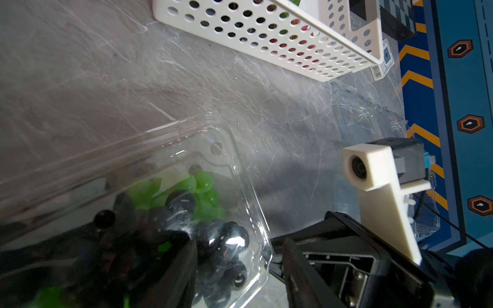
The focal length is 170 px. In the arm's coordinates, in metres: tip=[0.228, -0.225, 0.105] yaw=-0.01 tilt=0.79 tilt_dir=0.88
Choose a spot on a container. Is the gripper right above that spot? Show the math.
Container: pixel (129, 176)
Where the gripper would land: (192, 216)
Offset right in the image ≈ -0.054 m
Offset up in the image ≈ 0.036 m
Image right, in the arm's axes = (cos(yaw), sin(yaw)) = (cos(-0.01), sin(-0.01)) = (1.000, -0.010)
Image up, in the arm's axes = (-sin(yaw), cos(yaw)) = (0.010, 1.000)
Move = offset right × image right + offset up × image up = -0.054 × (1.000, -0.010) + 0.036 × (0.010, 1.000) = (-0.054, 0.037) m
Target = tip + move = (0.228, -0.225) + (-0.054, 0.037) = (0.174, -0.188) m
Length of the move = √((-0.054)² + 0.037²) = 0.065 m
Lined up (within 0.02 m)? 0.065 ≥ 0.02, so no
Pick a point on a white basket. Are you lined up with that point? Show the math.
White basket: pixel (314, 46)
Where the gripper would land: (192, 216)
Offset right in the image ≈ 0.119 m
Offset up in the image ≈ 0.176 m
Image right, in the arm's axes = (cos(yaw), sin(yaw)) = (cos(-0.01), sin(-0.01)) = (1.000, -0.010)
Image up, in the arm's axes = (-sin(yaw), cos(yaw)) = (0.010, 1.000)
Move = offset right × image right + offset up × image up = 0.119 × (1.000, -0.010) + 0.176 × (0.010, 1.000) = (0.121, 0.175) m
Target = tip + move = (0.228, -0.225) + (0.121, 0.175) = (0.349, -0.050) m
Length of the move = √(0.121² + 0.175²) = 0.213 m
Lined up (within 0.02 m)? 0.213 ≥ 0.02, so no
